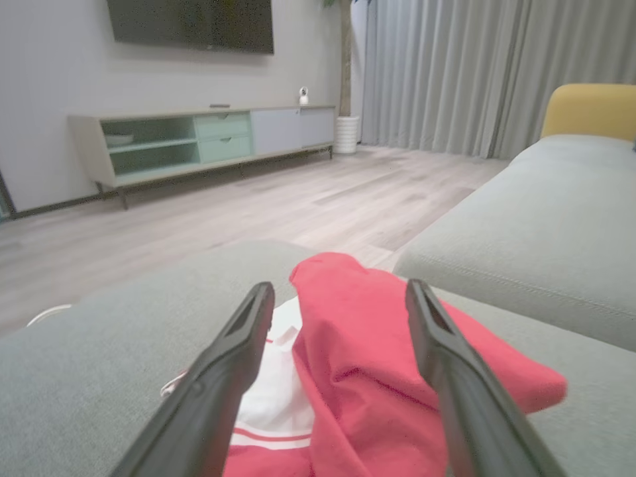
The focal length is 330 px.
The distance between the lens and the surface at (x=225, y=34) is 96 in.
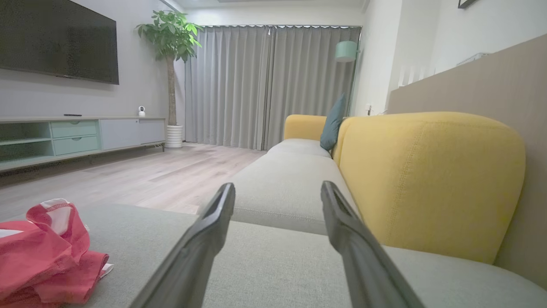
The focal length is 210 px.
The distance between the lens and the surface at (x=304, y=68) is 146 in.
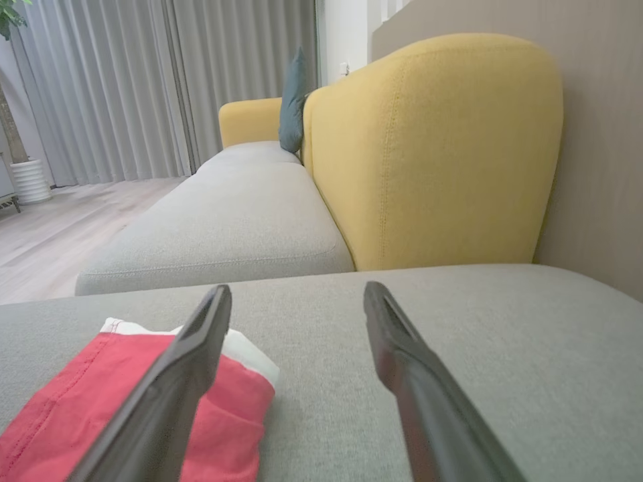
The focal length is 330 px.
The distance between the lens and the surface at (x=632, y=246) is 19 in.
